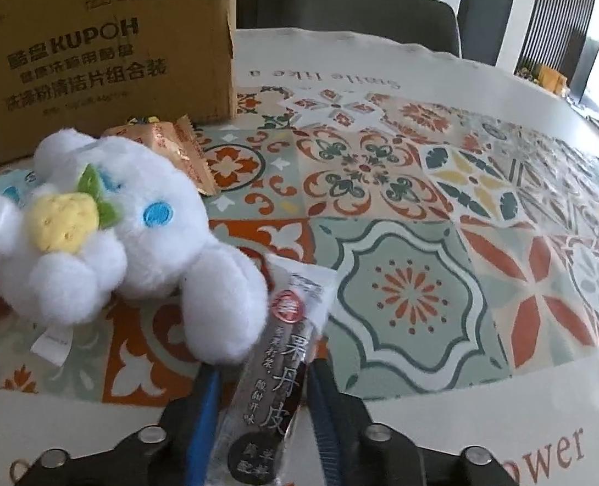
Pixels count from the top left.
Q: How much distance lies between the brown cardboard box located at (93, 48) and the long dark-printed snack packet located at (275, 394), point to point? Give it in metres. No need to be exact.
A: 0.23 metres
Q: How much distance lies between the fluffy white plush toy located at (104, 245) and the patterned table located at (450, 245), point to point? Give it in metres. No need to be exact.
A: 0.17 metres
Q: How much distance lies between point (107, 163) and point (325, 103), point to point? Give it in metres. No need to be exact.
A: 0.23 metres
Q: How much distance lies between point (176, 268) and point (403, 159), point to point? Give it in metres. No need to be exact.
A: 0.19 metres
